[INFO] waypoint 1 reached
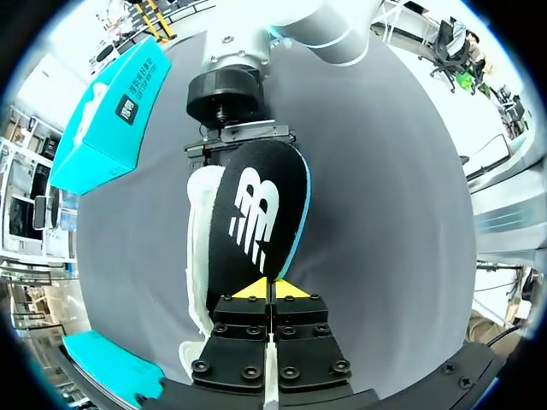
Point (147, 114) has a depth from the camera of 29.0 cm.
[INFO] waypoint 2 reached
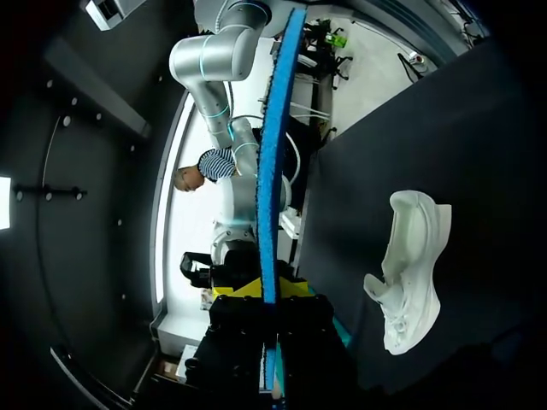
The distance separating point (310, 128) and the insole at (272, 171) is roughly 246.2 cm.
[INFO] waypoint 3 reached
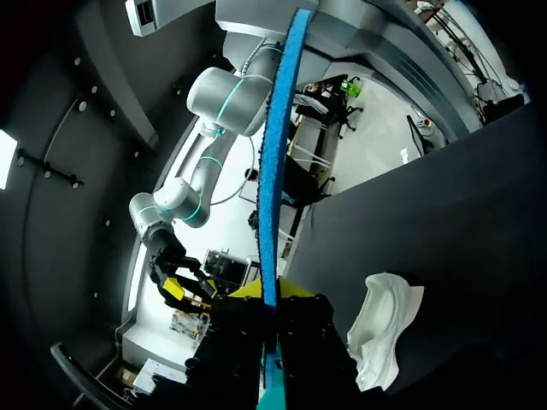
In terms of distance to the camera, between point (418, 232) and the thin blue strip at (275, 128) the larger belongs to point (418, 232).
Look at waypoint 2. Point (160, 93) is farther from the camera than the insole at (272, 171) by 240.2 cm.
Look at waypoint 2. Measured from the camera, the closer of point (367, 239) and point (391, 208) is point (391, 208).
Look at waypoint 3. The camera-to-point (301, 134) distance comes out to 367.2 cm.
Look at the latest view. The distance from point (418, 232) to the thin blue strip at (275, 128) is 39.0 cm.
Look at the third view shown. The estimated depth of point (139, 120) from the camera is 176.6 cm.
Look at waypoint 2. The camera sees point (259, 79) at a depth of 301.2 cm.
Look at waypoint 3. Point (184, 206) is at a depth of 43.3 cm.
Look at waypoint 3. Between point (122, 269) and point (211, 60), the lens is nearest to point (122, 269).
